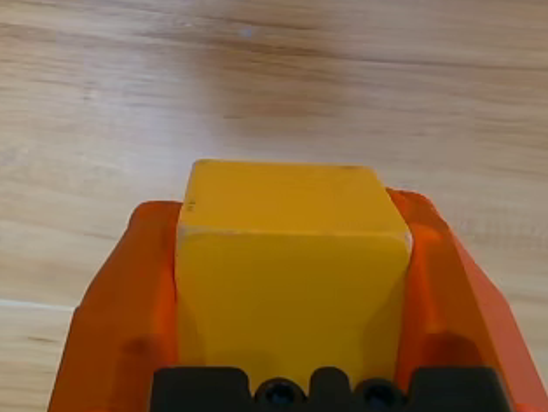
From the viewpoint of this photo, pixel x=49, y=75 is 19.9 centimeters away.
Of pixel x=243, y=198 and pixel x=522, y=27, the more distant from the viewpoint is pixel x=522, y=27.
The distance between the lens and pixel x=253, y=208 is 11.9 centimeters.
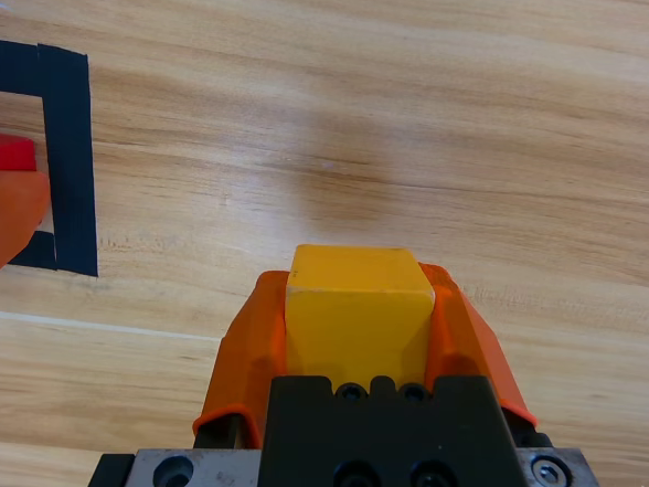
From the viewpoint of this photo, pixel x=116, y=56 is 18.1 centimeters away.
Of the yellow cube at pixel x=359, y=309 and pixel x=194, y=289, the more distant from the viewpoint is pixel x=194, y=289.
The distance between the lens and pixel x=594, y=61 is 18.1 centimeters.
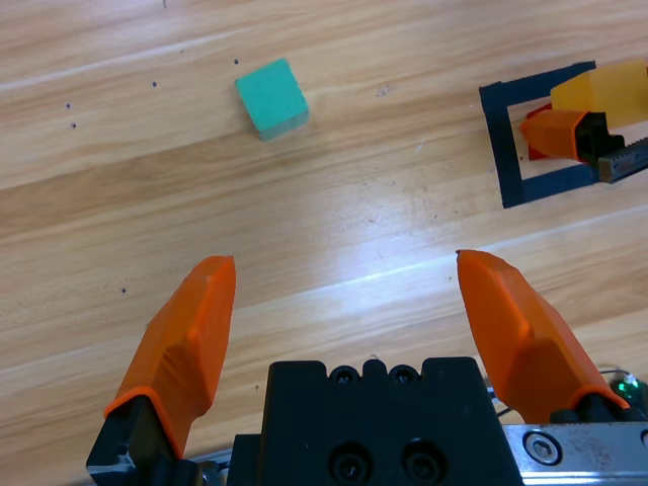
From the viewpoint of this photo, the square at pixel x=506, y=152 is 33.3 centimeters away.
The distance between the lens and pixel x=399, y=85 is 32.4 centimeters.
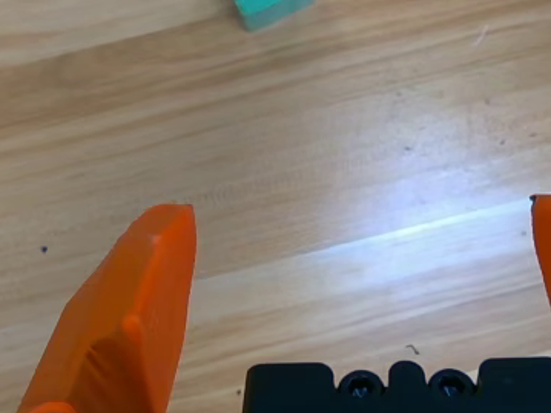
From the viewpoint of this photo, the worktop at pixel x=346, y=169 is 33.8 centimeters away.
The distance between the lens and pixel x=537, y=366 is 7.8 centimeters.
